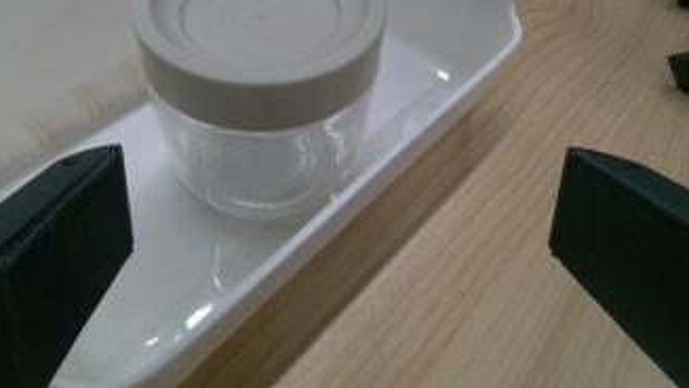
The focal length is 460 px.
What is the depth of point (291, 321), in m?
0.170
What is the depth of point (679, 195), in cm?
7.2
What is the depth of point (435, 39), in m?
0.249
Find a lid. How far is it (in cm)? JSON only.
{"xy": [260, 13], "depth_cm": 14.5}
